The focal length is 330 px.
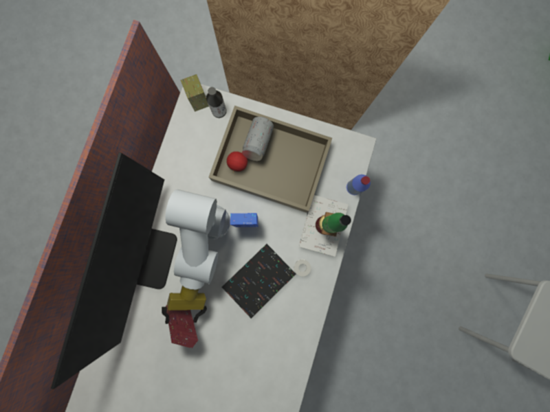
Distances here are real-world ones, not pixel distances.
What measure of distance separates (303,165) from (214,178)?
36.1 centimetres

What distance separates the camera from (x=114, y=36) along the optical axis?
7.352 ft

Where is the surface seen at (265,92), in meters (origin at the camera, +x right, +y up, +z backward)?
(-0.057, 0.699, -2.029)

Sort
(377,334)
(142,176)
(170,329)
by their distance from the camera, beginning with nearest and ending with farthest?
(142,176)
(170,329)
(377,334)

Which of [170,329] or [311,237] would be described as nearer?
[170,329]

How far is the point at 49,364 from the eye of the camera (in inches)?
45.79

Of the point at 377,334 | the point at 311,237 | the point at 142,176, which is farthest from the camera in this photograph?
the point at 377,334

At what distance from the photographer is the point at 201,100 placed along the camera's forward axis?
1.279 m

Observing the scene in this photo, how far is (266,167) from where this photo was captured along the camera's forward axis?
52.37 inches

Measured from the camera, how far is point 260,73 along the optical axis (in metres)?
1.816

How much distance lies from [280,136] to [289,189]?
0.716ft

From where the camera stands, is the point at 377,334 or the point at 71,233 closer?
the point at 71,233

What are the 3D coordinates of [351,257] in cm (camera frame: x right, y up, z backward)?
(49.3, -32.9, -212.2)

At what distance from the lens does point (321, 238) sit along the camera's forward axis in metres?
1.280

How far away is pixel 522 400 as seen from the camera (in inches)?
80.89

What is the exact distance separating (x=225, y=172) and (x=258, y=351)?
0.706 meters

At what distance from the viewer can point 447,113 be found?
2244mm

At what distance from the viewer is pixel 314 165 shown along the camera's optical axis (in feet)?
4.385

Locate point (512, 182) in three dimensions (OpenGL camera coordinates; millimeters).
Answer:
(1586, 154, -2204)

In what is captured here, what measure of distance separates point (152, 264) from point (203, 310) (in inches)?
11.35

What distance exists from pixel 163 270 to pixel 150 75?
0.739 m

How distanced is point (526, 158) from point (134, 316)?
2.543m
